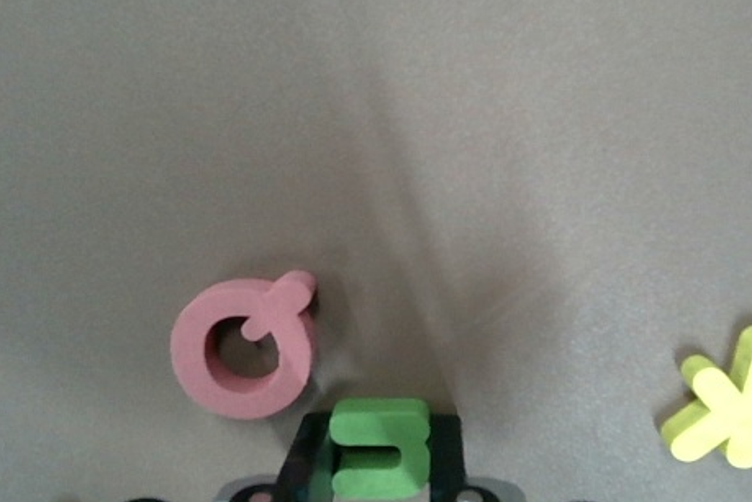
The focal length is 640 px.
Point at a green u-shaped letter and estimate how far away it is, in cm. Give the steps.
Location: (379, 447)
Endpoints: (379, 399), (379, 499)
Apparent size = 499 - 399 = 100 px
Real size ≈ 2.4 cm
Distance = focal length · real size / apparent size = 640 · 2.4 / 100 = 15.4 cm
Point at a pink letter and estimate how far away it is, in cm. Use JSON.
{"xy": [243, 350], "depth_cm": 15.2}
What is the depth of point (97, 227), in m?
0.15
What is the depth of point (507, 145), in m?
0.14
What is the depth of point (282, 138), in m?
0.14
